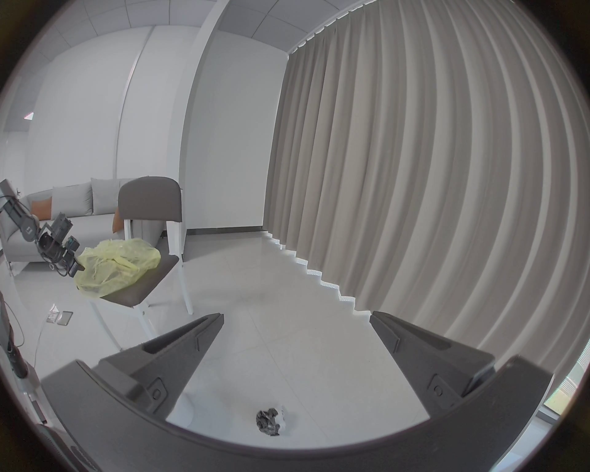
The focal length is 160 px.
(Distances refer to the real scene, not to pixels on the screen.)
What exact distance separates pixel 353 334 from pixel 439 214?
0.874 metres

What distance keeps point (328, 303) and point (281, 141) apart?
6.514ft

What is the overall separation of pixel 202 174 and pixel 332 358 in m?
2.305

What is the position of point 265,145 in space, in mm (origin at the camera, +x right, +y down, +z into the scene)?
(-433, -1308, 2102)

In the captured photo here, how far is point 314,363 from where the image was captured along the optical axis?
2.259ft

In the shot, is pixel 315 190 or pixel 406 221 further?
pixel 315 190

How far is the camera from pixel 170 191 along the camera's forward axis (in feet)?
1.965

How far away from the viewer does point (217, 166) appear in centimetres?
188.4

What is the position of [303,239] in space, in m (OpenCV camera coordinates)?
(0.089, 0.031, 1.691)

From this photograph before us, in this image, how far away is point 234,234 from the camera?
2285mm

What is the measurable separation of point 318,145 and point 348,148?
429 mm

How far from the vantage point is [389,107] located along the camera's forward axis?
788mm

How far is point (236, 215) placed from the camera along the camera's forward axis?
2.252 metres

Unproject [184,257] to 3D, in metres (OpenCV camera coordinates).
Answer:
(-1.147, 0.219, 1.452)

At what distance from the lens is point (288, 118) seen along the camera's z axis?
5.759 feet

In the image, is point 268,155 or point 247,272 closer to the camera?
point 247,272

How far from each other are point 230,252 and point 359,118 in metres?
1.792

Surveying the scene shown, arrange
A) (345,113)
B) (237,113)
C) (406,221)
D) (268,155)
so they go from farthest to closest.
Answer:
(268,155) > (237,113) > (345,113) > (406,221)

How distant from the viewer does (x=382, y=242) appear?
0.925 meters

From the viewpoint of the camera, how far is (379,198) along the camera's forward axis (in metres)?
0.985

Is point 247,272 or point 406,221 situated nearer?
point 406,221

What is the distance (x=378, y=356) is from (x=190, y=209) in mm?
2448

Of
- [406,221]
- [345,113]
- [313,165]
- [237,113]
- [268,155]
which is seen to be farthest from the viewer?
[268,155]
